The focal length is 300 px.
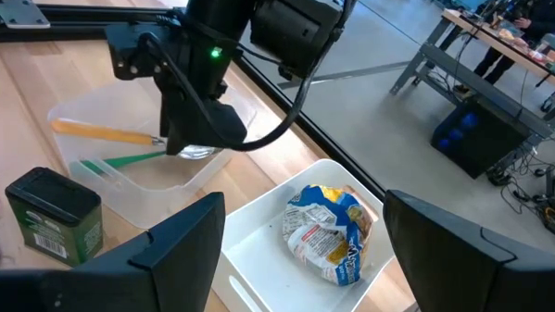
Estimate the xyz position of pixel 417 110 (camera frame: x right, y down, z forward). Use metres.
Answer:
(1.357, -0.440, 2.884)

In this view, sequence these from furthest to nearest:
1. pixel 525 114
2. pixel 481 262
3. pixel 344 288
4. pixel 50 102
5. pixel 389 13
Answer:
pixel 389 13, pixel 525 114, pixel 50 102, pixel 344 288, pixel 481 262

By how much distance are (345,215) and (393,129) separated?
2.382 m

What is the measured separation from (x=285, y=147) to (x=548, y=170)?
343.5 centimetres

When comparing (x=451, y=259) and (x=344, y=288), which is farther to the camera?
(x=344, y=288)

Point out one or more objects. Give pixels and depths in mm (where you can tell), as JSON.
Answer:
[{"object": "small green tin", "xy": [54, 214], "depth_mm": 221}, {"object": "clear container", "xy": [126, 192]}, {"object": "white bin", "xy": [266, 268], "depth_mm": 336}]

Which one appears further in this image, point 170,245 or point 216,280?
point 216,280

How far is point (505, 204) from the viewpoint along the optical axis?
7.605 ft

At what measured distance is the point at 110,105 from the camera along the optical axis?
417 mm

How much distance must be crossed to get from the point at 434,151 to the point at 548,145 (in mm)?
2025

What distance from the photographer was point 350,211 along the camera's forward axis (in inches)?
12.04

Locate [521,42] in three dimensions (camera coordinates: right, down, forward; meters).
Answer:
(1.895, -0.886, 2.281)

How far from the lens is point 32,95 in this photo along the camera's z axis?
383mm

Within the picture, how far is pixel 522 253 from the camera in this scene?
0.199 feet

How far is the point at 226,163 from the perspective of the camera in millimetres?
425

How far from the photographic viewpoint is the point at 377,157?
2136 millimetres

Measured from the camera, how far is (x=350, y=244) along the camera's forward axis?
0.300m

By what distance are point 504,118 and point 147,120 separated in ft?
8.177
